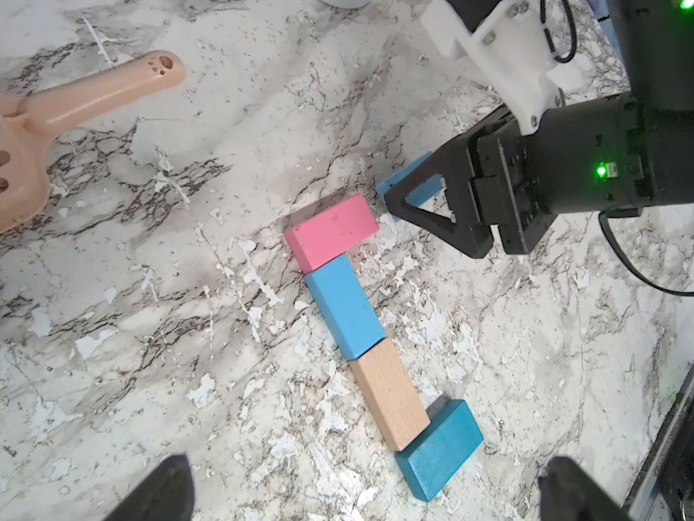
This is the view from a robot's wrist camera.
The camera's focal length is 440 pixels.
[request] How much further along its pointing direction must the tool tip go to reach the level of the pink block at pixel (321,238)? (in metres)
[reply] 0.190
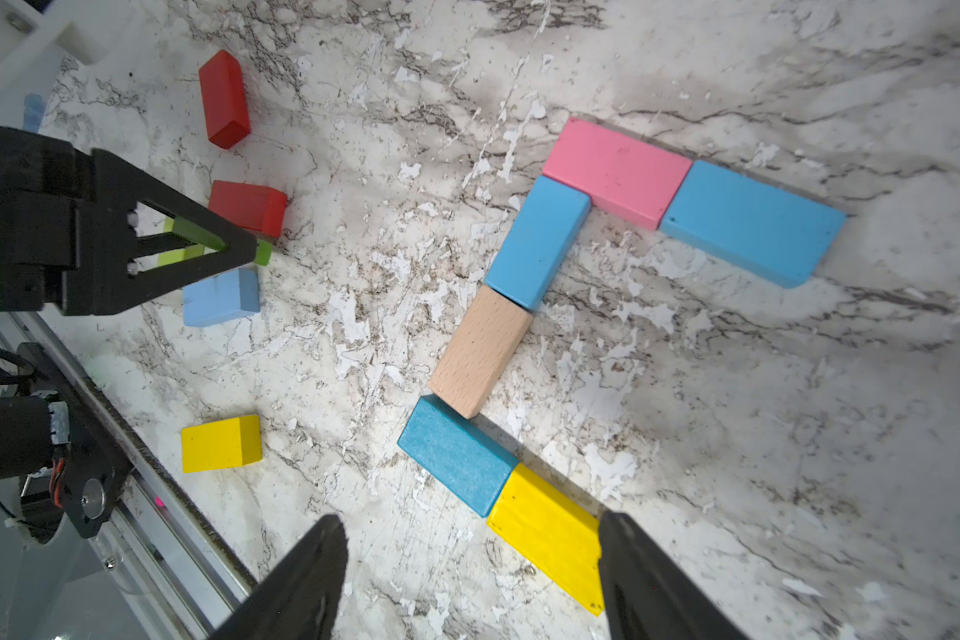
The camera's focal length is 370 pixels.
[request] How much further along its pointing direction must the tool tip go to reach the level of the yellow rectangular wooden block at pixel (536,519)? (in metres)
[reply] 0.055
